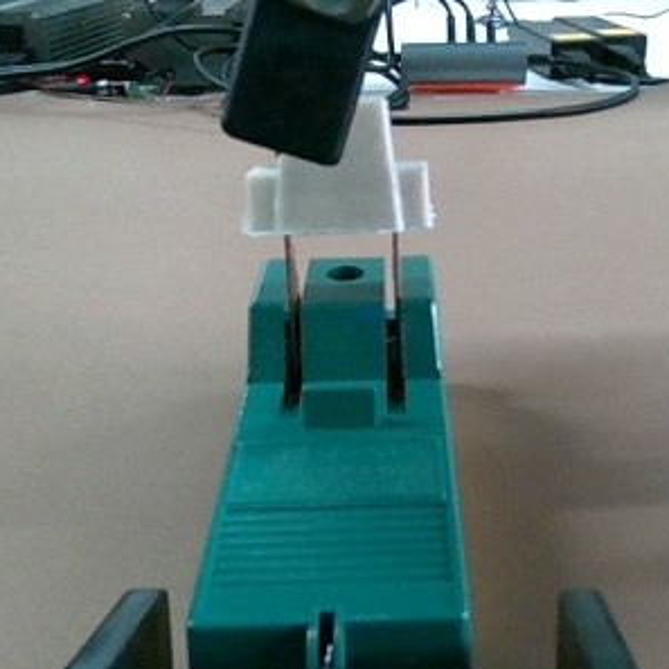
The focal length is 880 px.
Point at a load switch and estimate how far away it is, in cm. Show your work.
Position in the image: (332, 562)
Edges: (214, 507), (458, 503)
Size in pixels = √((458 − 214)² + (507 − 503)²) = 244 px
True size ≈ 4.3 cm
Depth = focal length × true size ÷ size in pixels = 880 × 4.3 ÷ 244 = 15.5 cm
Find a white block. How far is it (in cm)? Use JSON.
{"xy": [341, 194], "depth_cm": 19.9}
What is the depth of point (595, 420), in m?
0.235
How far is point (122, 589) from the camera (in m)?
0.180
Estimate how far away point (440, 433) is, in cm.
17.6
